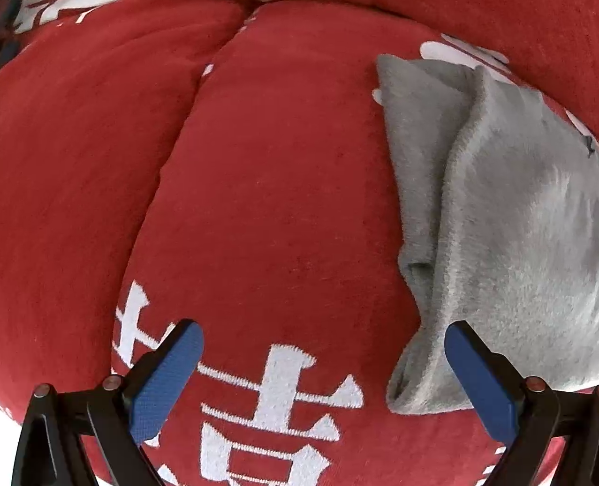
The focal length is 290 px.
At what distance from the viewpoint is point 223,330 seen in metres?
0.162

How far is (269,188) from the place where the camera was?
179 millimetres

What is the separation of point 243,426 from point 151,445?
0.270 ft

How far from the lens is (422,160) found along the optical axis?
170mm

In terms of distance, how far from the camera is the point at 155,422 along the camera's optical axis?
2.73 inches

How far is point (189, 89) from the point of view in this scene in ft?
0.685

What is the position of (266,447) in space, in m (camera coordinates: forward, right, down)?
(0.150, -0.024, 0.130)

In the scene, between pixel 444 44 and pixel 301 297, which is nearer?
pixel 301 297

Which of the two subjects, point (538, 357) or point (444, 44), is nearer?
point (538, 357)

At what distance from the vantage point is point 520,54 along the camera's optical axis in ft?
0.605

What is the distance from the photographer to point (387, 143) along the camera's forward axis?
18.4 centimetres

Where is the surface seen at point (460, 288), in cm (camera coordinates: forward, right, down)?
(14.8, 9.4, 2.8)

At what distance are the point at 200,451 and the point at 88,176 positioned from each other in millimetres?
214

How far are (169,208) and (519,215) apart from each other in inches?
9.59

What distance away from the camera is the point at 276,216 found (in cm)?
17.5

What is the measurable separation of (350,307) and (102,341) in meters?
0.181

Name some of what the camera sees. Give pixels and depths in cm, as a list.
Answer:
- red seat cushion (272, 198): 17.7 cm
- grey fleece garment (530, 237): 15.9 cm

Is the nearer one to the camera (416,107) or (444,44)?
(416,107)
